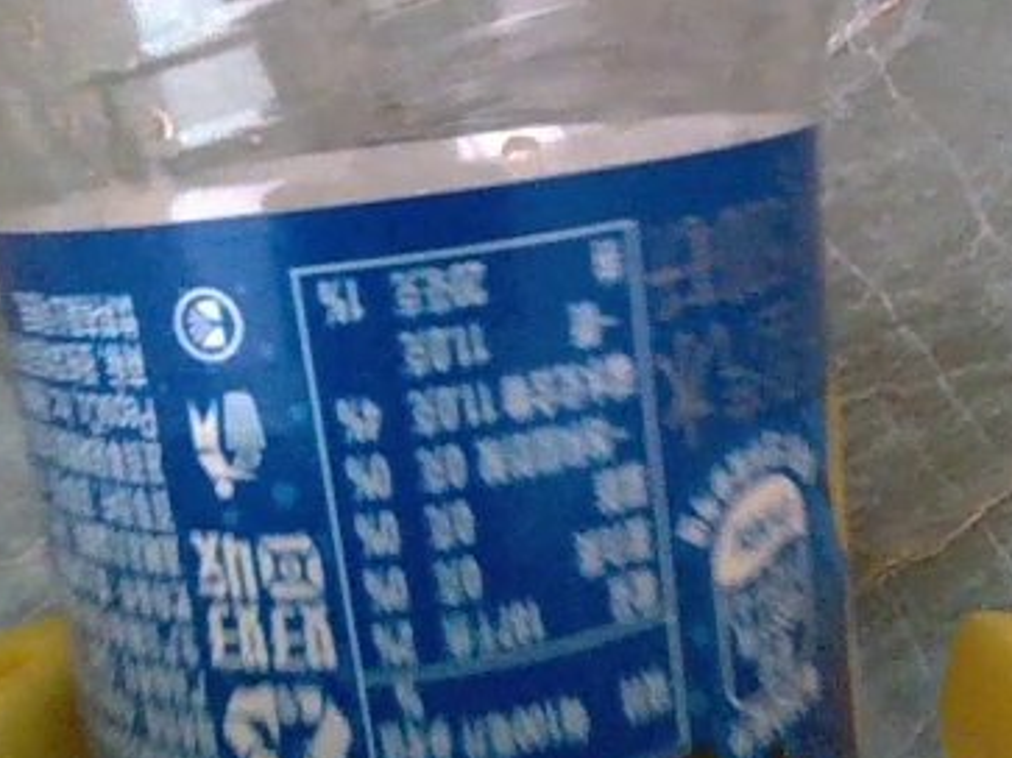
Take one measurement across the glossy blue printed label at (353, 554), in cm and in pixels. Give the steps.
Physical size: about 4.5 cm
Edge pixels: (62, 576), (835, 520)
Size in the image = sqrt((835 - 62)^2 + (576 - 520)^2) = 775 px
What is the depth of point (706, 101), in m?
0.11
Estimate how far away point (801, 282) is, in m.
0.07
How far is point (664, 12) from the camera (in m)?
0.11
